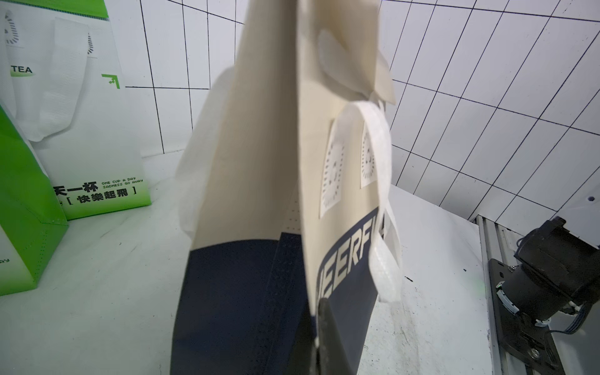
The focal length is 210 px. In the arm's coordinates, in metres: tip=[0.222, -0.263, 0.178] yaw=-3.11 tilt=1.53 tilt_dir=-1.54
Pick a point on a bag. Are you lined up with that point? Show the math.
Bag: pixel (63, 95)
Going straight down, the gripper lands at: (310, 307)
Gap right in the image ≈ -0.289 m
Gap up in the image ≈ 0.198 m
Image right, in the arm's axes = (cos(yaw), sin(yaw)) = (cos(-3.11), sin(-3.11)) = (-1.000, -0.032)
Image up, in the arm's axes = (-sin(yaw), cos(yaw)) = (0.032, -1.000)
Move = gap right × image right + gap up × image up = -0.289 × (-1.000, -0.032) + 0.198 × (0.032, -1.000) = (0.295, -0.189) m
New position = tip + move = (0.222, -0.263) + (0.295, -0.189) = (0.517, -0.452) m
Distance to move = √(0.295² + (-0.189)²) = 0.350 m
Lined up (within 0.02 m)? 0.350 ≥ 0.02, so no
